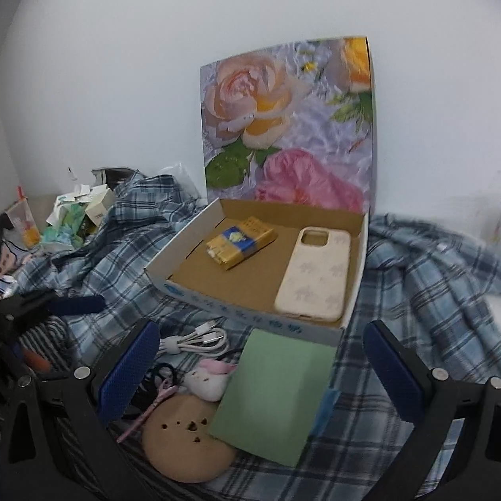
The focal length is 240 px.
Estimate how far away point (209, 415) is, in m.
0.154
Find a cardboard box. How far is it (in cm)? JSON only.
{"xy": [241, 293], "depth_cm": 27.8}
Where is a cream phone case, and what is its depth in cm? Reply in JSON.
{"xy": [311, 291], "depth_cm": 25.0}
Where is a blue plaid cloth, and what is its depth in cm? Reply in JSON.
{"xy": [426, 280], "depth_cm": 21.0}
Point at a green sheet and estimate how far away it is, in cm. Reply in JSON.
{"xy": [265, 414], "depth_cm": 13.8}
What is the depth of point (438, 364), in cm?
15.7
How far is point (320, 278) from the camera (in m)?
0.262
